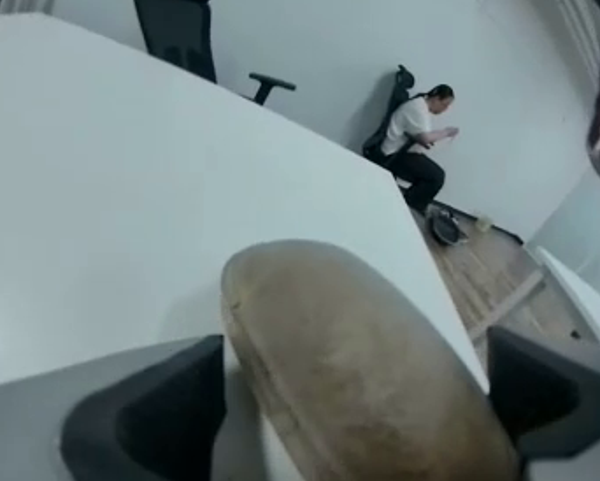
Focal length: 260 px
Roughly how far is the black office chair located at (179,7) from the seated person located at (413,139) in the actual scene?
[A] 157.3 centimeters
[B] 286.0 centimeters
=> [A] 157.3 centimeters
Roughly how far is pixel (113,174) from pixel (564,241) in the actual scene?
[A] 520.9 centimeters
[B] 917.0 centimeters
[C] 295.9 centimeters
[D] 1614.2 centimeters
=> [A] 520.9 centimeters
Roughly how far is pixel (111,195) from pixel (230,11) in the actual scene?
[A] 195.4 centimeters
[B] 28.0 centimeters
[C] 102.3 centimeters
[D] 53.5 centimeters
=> [A] 195.4 centimeters
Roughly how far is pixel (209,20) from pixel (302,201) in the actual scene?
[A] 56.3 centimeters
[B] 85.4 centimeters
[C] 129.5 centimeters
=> [C] 129.5 centimeters
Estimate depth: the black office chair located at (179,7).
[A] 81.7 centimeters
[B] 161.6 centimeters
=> [A] 81.7 centimeters
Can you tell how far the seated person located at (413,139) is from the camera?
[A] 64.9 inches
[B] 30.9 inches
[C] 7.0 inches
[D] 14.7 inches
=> [A] 64.9 inches
